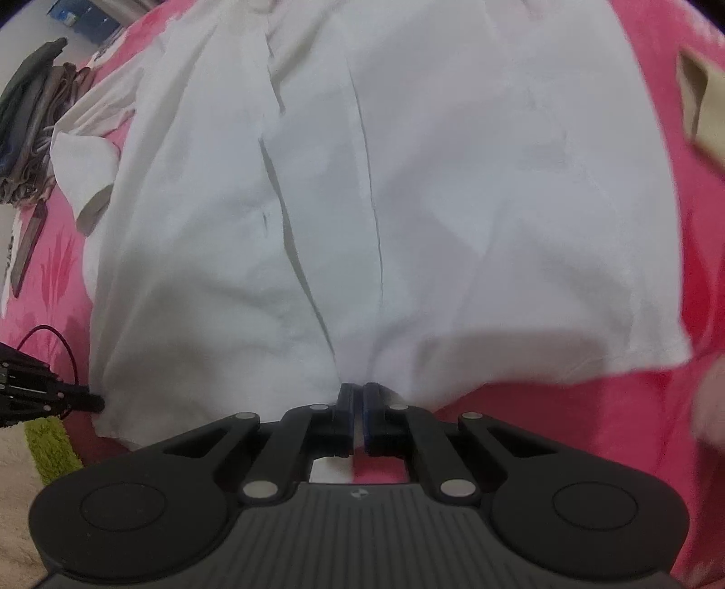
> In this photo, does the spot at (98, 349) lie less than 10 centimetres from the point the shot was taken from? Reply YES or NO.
NO
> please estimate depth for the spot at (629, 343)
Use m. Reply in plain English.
The z-distance from the camera to the spot at (629, 343) is 0.133 metres.
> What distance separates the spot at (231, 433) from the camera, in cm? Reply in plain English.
From the viewpoint of this photo, the spot at (231, 433) is 7.7 centimetres away.
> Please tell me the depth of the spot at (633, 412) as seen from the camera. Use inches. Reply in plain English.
From the lens, the spot at (633, 412) is about 5.7 inches away.
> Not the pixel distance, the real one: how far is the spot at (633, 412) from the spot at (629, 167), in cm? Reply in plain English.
Going straight from the spot at (633, 412) to the spot at (629, 167) covers 13.8 centimetres.
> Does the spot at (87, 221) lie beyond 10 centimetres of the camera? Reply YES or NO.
YES
